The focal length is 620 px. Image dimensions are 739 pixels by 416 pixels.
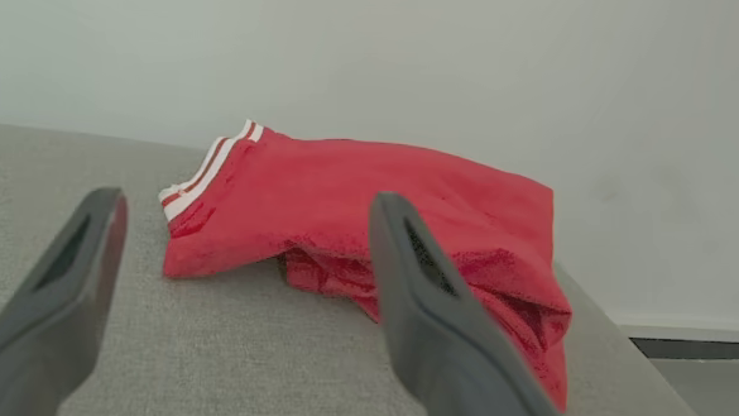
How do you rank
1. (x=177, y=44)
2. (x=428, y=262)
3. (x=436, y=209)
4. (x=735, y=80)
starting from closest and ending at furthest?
(x=428, y=262), (x=436, y=209), (x=177, y=44), (x=735, y=80)

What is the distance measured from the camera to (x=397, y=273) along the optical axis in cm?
9.9

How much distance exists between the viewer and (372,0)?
64.4 cm

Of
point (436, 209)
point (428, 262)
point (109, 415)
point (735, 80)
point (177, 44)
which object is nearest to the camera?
point (428, 262)

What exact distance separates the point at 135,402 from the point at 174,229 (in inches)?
3.94

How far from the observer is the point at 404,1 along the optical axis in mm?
656

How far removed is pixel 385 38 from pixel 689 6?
1.185 ft

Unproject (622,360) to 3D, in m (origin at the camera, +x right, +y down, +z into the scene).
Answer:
(0.146, 0.090, 0.405)

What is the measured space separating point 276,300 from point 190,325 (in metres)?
0.054

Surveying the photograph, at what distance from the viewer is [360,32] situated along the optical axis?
0.655m

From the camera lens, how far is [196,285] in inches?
12.54

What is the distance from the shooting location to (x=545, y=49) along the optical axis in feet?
2.416

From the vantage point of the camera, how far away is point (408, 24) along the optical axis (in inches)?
26.37

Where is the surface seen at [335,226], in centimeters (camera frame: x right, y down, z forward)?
(-1.8, 0.9, 30.8)

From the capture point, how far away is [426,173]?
390 mm

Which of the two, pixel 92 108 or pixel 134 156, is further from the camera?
pixel 92 108

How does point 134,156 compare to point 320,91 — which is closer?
point 134,156

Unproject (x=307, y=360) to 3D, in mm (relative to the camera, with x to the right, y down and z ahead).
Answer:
(-31, 74, 306)

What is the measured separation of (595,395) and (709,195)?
64.5 centimetres

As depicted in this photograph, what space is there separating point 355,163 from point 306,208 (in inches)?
2.66

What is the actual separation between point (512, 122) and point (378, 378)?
1.693 ft

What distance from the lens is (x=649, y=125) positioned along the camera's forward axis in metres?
0.839

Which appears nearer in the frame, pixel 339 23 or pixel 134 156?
pixel 134 156
